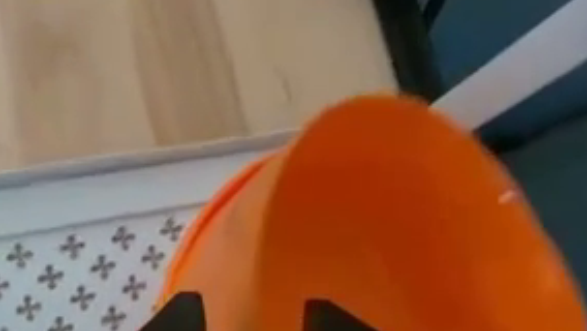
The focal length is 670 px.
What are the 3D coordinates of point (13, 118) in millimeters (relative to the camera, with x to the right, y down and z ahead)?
(-89, -15, 205)

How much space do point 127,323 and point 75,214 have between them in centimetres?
3.7

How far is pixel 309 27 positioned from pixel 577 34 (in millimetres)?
106

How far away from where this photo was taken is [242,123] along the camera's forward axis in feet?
0.769

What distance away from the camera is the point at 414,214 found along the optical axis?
18.5 centimetres

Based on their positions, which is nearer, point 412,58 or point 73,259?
point 73,259

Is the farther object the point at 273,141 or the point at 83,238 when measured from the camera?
the point at 273,141

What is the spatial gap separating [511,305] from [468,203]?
0.098 feet

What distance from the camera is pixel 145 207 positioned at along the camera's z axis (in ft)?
0.686

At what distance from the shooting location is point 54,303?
0.622ft

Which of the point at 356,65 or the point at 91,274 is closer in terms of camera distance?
the point at 91,274

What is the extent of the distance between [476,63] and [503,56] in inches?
3.07

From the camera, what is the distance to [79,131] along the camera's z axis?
0.212 meters

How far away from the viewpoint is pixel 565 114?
59.7cm

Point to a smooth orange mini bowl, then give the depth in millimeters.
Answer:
[404, 296], 190 millimeters

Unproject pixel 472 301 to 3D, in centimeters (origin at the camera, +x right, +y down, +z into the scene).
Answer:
(4.8, 3.7, 18.9)

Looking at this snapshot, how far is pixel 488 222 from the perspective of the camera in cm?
18.5

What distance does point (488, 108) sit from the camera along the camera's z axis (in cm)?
20.5
